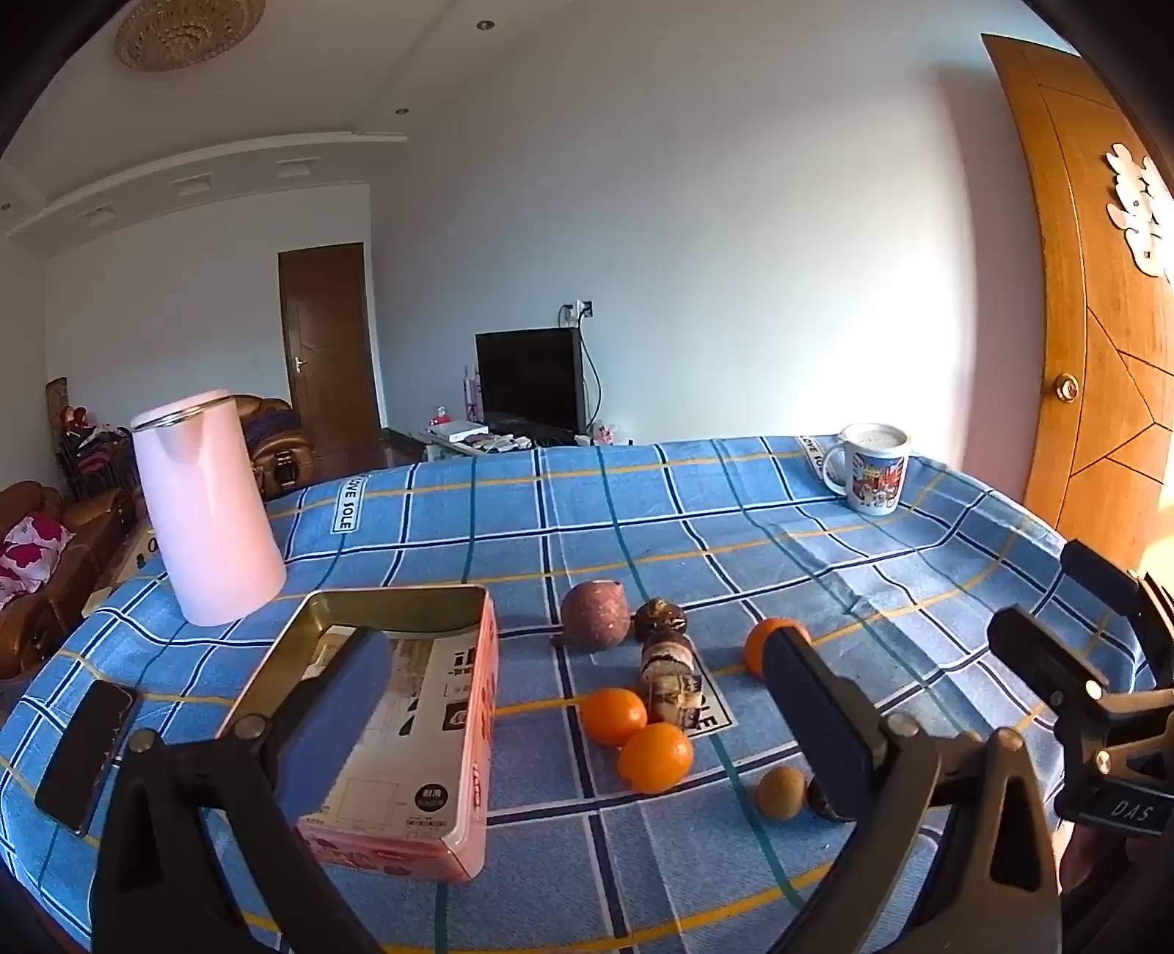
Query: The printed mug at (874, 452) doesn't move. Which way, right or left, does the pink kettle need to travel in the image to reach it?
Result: Right
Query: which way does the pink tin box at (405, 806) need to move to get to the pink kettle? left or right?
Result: Left
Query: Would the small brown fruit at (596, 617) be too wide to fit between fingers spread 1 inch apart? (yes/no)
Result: Yes
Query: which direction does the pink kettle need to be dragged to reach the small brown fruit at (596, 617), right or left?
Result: Right
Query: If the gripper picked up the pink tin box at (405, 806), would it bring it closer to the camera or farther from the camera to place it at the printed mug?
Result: Farther
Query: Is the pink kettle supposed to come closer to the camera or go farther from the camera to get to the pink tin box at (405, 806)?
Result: Closer
